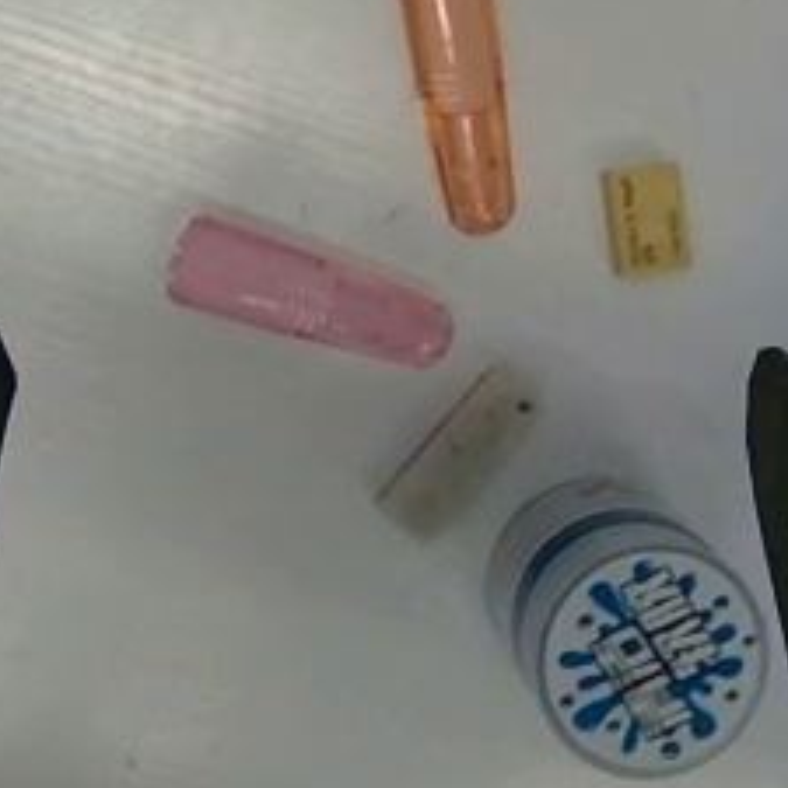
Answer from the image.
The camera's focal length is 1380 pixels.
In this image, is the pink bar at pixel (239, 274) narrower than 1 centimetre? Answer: no
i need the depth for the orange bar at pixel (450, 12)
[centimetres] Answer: 40.1 centimetres
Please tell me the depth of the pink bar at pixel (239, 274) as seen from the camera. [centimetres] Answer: 39.7 centimetres
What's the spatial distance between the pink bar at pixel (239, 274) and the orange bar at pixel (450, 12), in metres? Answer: 0.097 metres
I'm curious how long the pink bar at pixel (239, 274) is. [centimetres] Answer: 8.5 centimetres
